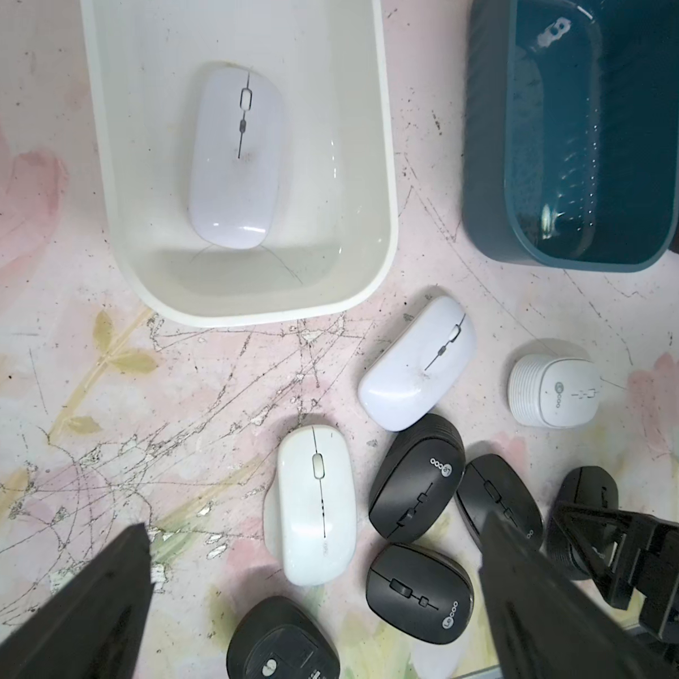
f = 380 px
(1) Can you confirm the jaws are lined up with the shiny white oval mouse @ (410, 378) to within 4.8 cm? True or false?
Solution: False
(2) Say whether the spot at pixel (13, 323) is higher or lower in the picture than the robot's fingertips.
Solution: Higher
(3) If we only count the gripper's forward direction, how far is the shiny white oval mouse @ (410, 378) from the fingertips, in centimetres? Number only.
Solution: 17.9
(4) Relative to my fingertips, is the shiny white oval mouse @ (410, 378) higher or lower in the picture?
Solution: Higher
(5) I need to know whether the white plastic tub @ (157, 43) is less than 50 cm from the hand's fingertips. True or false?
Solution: True
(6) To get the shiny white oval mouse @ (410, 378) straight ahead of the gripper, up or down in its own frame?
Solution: down
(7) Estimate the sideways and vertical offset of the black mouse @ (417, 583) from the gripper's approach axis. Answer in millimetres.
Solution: right by 78, down by 208
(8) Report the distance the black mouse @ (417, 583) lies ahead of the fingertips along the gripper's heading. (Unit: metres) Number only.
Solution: 0.118
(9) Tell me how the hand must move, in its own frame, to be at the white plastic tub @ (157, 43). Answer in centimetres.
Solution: left by 10.6, up by 13.3, forward by 24.5
